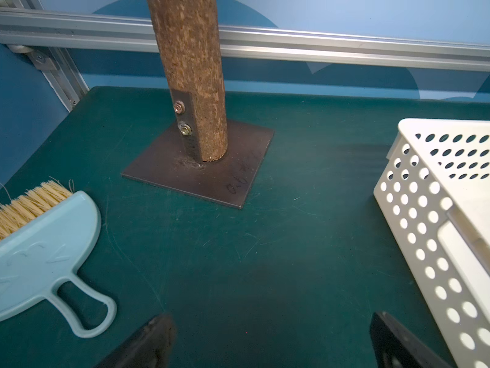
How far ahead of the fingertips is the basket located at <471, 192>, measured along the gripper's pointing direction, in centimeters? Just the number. 16.0
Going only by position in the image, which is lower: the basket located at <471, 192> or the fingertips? the fingertips
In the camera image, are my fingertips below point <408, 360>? no
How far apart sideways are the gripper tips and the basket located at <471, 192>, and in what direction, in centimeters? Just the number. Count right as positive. +23.8
